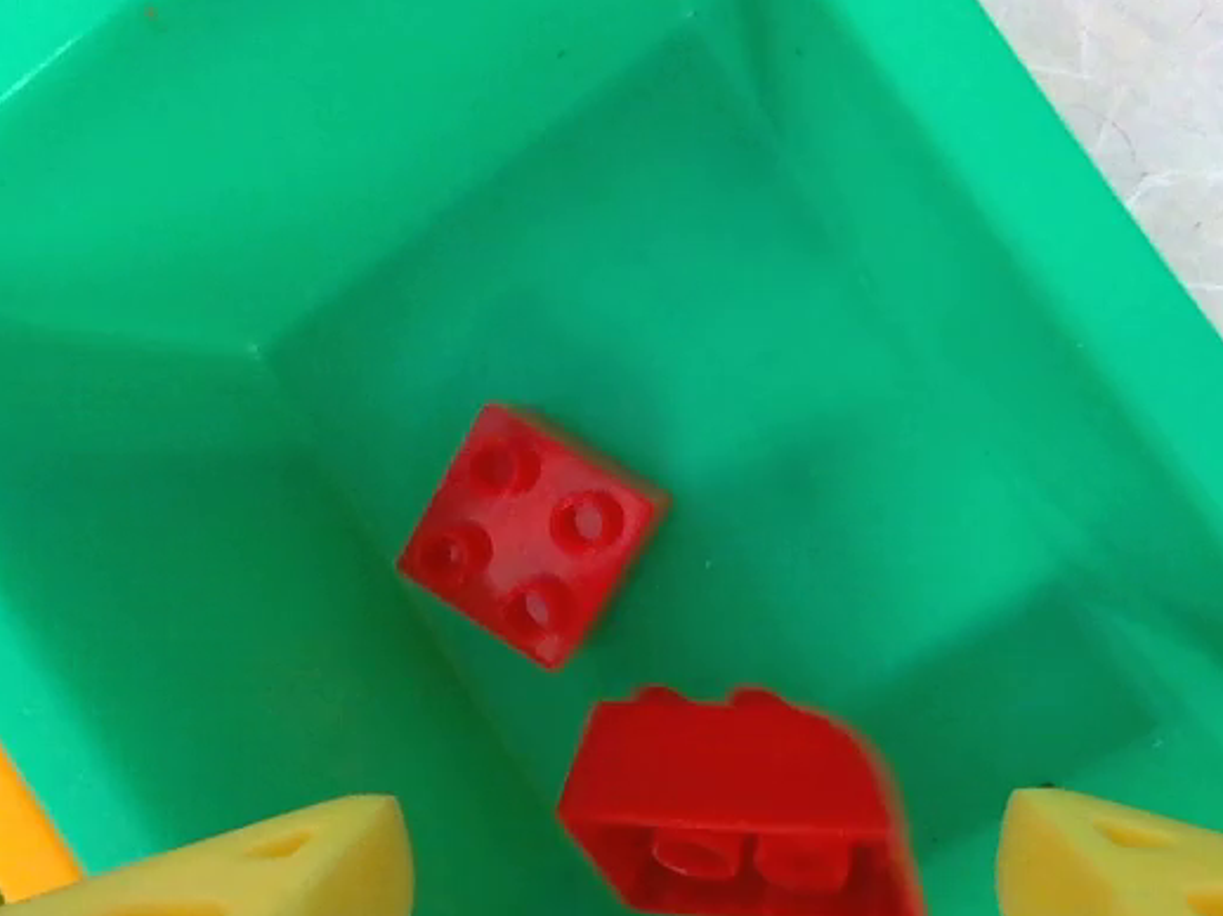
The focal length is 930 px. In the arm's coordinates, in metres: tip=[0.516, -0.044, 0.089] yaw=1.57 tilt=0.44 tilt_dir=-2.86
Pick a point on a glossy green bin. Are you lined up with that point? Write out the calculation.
Glossy green bin: pixel (178, 159)
Spot straight below the gripper: (738, 719)
Error right in the picture ≈ -0.063 m
Error up in the picture ≈ 0.075 m
Picture right, in the arm's axes = (cos(yaw), sin(yaw)) = (cos(1.57), sin(1.57)) = (0.001, 1.000)
Picture up, in the arm's axes = (-sin(yaw), cos(yaw)) = (-1.000, 0.001)
Move = error right × picture right + error up × picture up = -0.063 × (0.001, 1.000) + 0.075 × (-1.000, 0.001) = (-0.075, -0.063) m
New position = tip + move = (0.516, -0.044) + (-0.075, -0.063) = (0.441, -0.107) m
Distance to move = √((-0.075)² + (-0.063)²) = 0.098 m
Lined up (within 0.02 m)? 0.098 ≥ 0.02, so no
